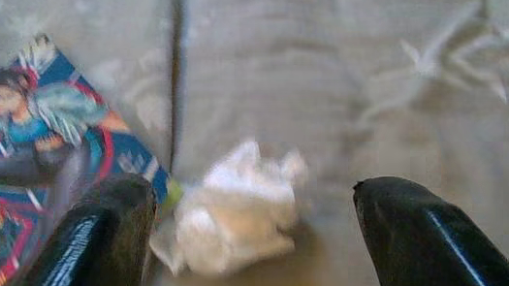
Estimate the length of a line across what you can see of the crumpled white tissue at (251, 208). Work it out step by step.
Physical size ≈ 8.5 cm
Edges: (192, 270), (301, 158)
Size in the image = √((301 - 192)² + (270 - 158)²) = 156 px
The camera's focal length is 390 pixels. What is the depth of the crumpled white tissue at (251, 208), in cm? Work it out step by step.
Distance = focal length × physical size / size in the image = 390 × 8.5 / 156 = 21.2 cm
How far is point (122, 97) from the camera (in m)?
0.289
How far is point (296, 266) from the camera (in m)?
0.215
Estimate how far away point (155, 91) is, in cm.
29.2
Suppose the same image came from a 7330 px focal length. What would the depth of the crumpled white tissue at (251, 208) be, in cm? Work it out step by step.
Distance = focal length × physical size / size in the image = 7330 × 8.5 / 156 = 399.4 cm
